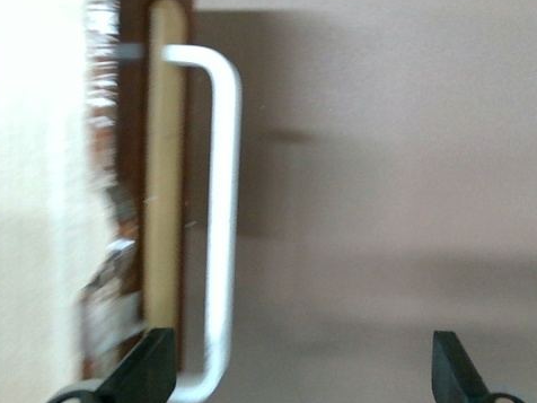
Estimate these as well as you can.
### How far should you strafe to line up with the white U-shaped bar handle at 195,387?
5.5 cm left

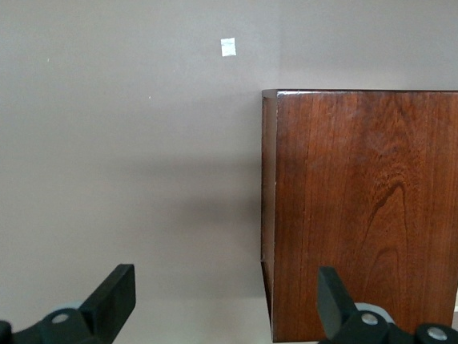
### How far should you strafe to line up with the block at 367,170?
15.9 cm right

